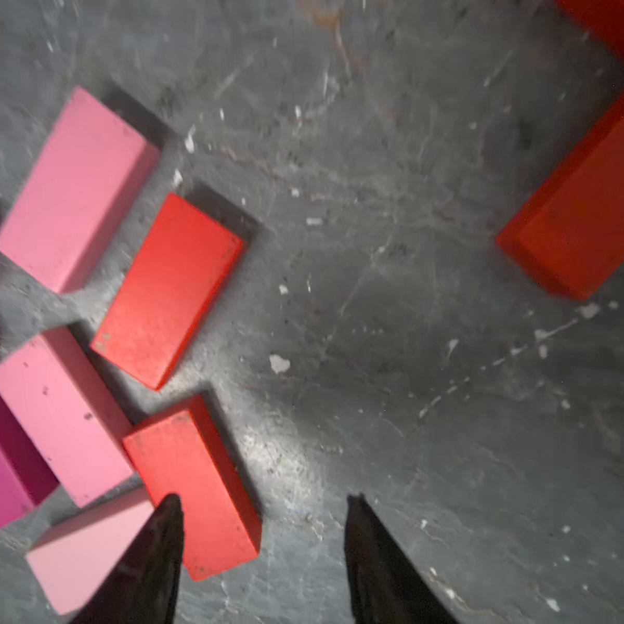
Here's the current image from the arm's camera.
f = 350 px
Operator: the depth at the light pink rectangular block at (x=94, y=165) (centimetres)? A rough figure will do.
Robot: It's roughly 12 centimeters from the lens.
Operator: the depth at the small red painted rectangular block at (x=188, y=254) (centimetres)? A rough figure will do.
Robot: It's roughly 12 centimeters from the lens.
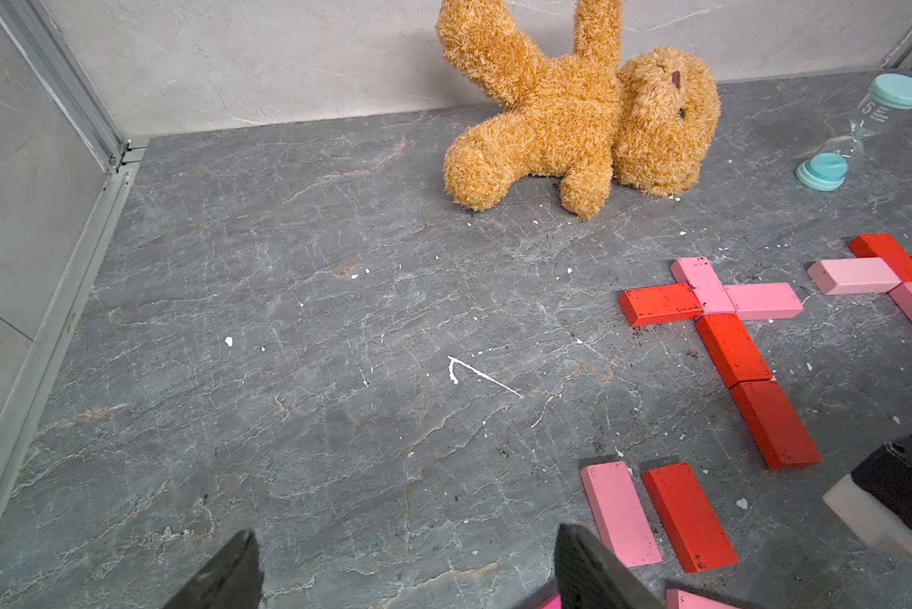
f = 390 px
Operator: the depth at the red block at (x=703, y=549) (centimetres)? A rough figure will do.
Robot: It's roughly 25 centimeters from the lens.
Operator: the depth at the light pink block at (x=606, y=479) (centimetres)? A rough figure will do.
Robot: It's roughly 27 centimeters from the lens.
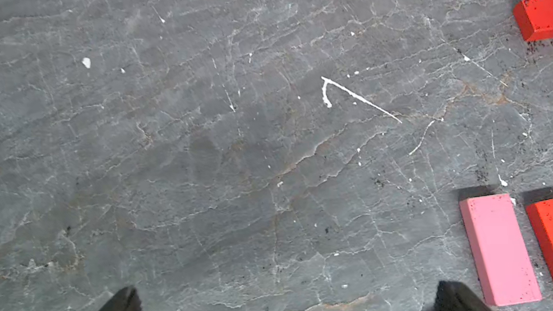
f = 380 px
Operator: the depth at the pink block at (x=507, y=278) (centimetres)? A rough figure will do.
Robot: It's roughly 23 centimeters from the lens.
